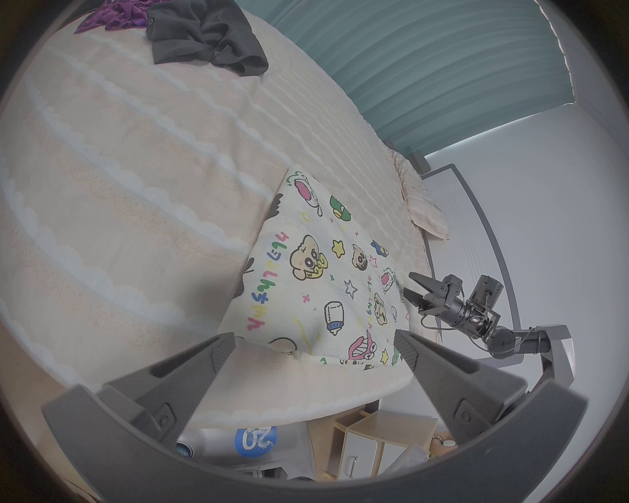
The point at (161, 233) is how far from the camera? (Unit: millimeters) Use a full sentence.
The camera's distance to the point at (161, 233) comes out to 102mm.
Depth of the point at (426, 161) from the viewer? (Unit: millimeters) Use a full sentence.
The distance between the lens and the point at (426, 161) is 1308mm.
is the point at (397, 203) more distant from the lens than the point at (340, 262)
Yes.
